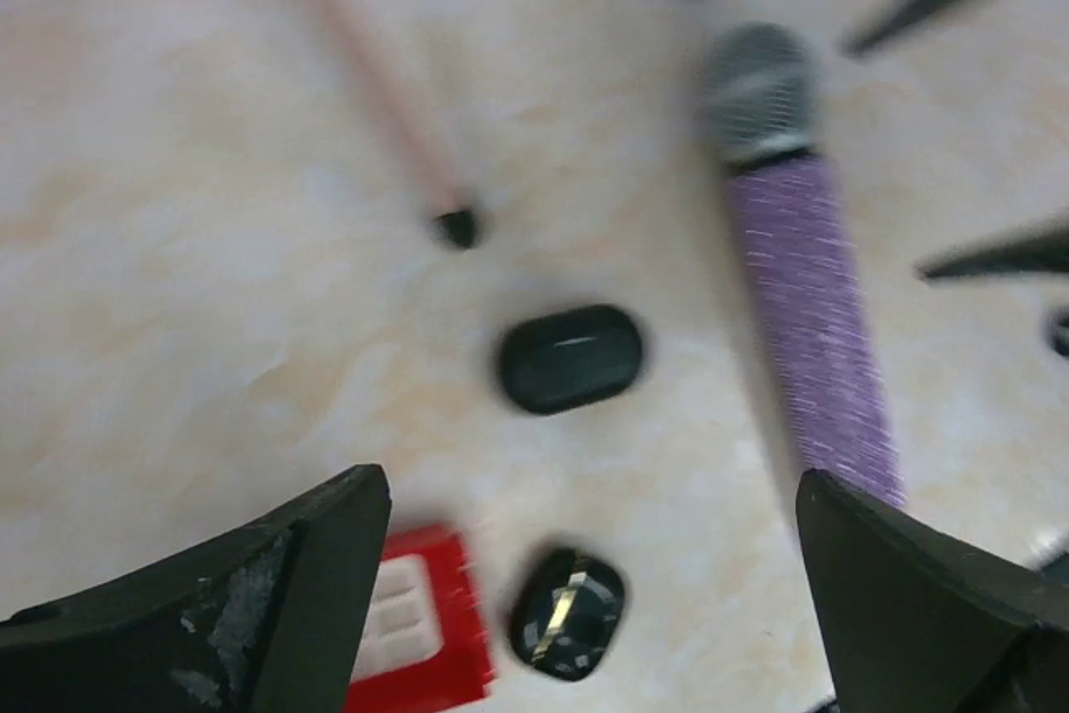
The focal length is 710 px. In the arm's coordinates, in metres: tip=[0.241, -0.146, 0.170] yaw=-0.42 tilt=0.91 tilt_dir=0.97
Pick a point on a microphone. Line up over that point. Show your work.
Microphone: pixel (756, 81)
Going straight down, the gripper lands at: (501, 447)
Error right in the image ≈ 0.090 m
Error up in the image ≈ 0.143 m
Image right, in the arm's axes = (cos(yaw), sin(yaw)) = (cos(-0.42), sin(-0.42)) = (0.913, -0.408)
Image up, in the arm's axes = (-sin(yaw), cos(yaw)) = (0.408, 0.913)
Move = error right × image right + error up × image up = 0.090 × (0.913, -0.408) + 0.143 × (0.408, 0.913) = (0.141, 0.094) m
Goal = tip + move = (0.241, -0.146) + (0.141, 0.094) = (0.382, -0.052) m
Distance to move = √(0.141² + 0.094²) = 0.169 m
Lined up before moving (within 0.02 m)? 0.169 ≥ 0.02, so no
